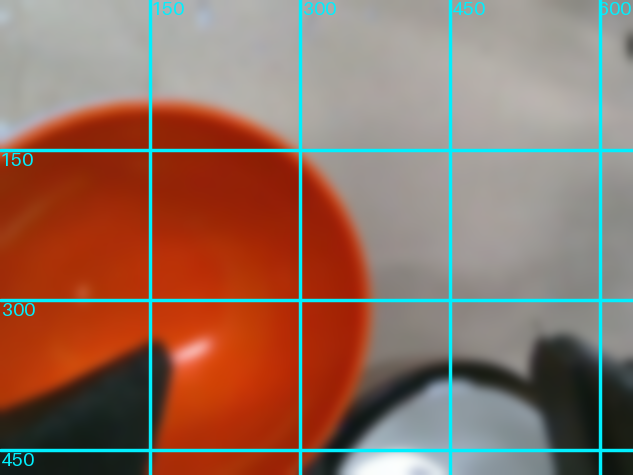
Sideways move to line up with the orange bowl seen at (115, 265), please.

0.073m to the left

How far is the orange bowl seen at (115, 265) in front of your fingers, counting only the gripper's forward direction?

approximately 0.036m

